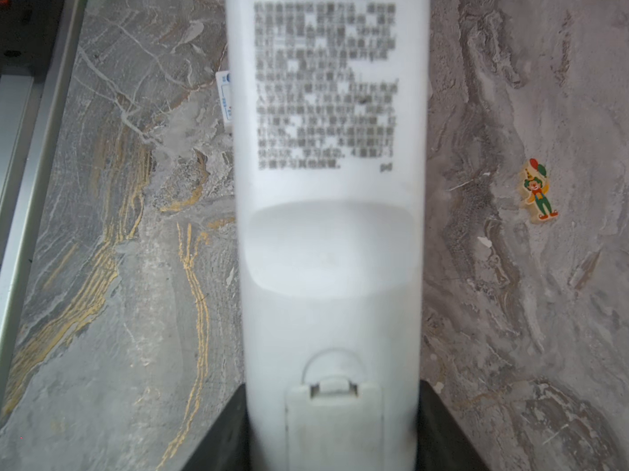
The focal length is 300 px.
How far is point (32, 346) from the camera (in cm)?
18.0
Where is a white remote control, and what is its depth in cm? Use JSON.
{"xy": [327, 199], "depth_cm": 7.0}
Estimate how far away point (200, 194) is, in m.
0.225
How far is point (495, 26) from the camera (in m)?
0.338
